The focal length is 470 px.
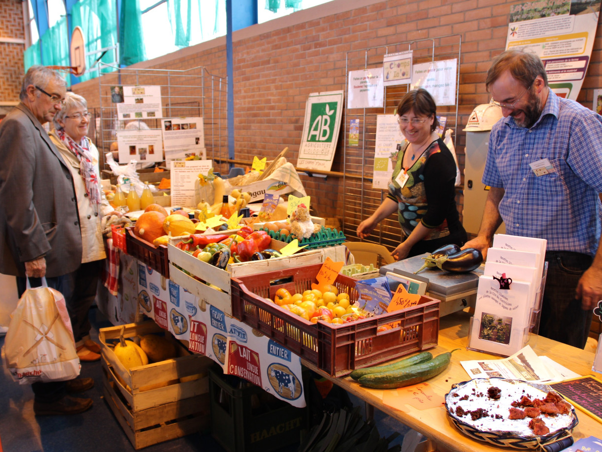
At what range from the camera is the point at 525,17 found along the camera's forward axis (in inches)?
136

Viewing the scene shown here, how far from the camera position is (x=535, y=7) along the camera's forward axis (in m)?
3.36

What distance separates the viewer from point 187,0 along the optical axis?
27.7 ft

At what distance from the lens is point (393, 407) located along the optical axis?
1.33m

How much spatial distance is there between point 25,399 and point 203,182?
205 cm

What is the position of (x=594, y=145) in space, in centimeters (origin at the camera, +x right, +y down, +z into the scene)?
(118, -32, 185)

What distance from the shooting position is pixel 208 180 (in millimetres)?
4094

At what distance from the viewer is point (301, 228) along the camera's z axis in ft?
7.51

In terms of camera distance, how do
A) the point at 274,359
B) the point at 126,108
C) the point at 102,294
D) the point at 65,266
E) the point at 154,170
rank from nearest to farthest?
the point at 274,359 < the point at 65,266 < the point at 102,294 < the point at 126,108 < the point at 154,170

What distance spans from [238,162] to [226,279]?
5740mm

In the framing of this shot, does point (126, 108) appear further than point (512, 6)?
Yes

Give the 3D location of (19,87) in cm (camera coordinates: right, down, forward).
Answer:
(-1130, -555, 1907)

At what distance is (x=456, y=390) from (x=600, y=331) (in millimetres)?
2661

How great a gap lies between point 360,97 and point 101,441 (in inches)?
155

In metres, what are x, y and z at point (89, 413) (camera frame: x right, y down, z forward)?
(-1.36, 1.21, 3.05)

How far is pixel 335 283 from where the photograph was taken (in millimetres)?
2067

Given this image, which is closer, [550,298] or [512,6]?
[550,298]

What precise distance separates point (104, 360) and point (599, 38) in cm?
391

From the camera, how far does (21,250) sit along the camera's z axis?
8.84 feet

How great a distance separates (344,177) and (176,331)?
3155 millimetres

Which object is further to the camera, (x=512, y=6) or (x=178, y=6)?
(x=178, y=6)

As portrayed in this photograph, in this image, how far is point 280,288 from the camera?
2046 millimetres

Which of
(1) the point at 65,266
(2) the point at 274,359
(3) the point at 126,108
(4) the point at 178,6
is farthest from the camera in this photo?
(4) the point at 178,6
